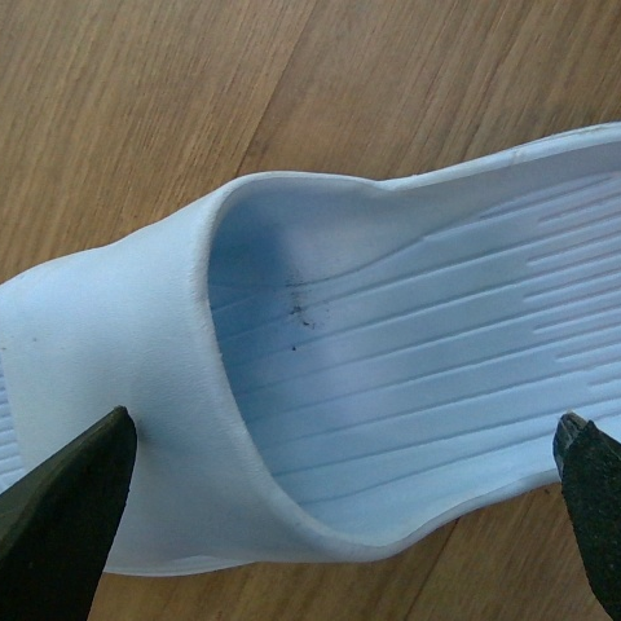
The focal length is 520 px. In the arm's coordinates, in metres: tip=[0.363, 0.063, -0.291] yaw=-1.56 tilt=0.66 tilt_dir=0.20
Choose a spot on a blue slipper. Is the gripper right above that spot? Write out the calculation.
Blue slipper: pixel (397, 348)
Spot straight below the gripper: (343, 411)
Error right in the picture ≈ 0.014 m
Error up in the picture ≈ 0.017 m
Picture right, in the arm's axes = (cos(yaw), sin(yaw)) = (cos(-1.56), sin(-1.56)) = (0.011, -1.000)
Picture up, in the arm's axes = (-sin(yaw), cos(yaw)) = (1.000, 0.011)
Move = error right × picture right + error up × picture up = 0.014 × (0.011, -1.000) + 0.017 × (1.000, 0.011) = (0.017, -0.014) m
Goal = tip + move = (0.363, 0.063) + (0.017, -0.014) = (0.380, 0.049) m
Length of the move = √(0.017² + (-0.014)²) = 0.022 m
Lined up (within 0.02 m)? 0.022 ≥ 0.02, so no
